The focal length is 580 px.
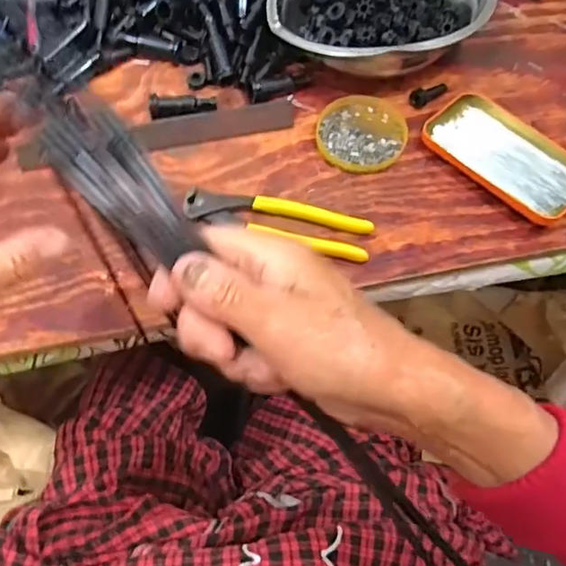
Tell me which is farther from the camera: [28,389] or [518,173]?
[28,389]

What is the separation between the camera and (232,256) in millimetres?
270

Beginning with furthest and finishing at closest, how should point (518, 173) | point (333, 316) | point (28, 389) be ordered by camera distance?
point (28, 389)
point (518, 173)
point (333, 316)

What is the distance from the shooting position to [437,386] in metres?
0.245

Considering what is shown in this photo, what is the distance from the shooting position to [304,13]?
0.612 meters

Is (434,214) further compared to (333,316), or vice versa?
(434,214)

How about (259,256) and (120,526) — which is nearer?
(259,256)

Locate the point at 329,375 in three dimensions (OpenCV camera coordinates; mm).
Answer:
(19, 38, 241)

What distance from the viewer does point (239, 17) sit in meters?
0.601

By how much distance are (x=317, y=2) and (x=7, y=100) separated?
41.5 cm

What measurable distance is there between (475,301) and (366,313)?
3.242ft

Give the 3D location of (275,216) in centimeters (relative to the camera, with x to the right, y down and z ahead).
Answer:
(-0.7, -5.9, 51.4)

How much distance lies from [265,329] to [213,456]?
0.423 m

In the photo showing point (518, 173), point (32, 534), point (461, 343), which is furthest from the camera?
point (461, 343)

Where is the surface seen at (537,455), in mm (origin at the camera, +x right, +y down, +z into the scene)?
(108, 73, 255)

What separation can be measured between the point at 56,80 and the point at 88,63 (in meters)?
0.038

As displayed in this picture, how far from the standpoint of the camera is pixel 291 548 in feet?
1.473

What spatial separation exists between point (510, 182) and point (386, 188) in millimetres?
114

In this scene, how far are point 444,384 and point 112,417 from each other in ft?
1.462

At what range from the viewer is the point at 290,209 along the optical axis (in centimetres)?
51.2

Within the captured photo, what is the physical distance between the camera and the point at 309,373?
0.242 meters

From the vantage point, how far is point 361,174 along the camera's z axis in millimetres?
545

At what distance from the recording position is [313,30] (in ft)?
1.939
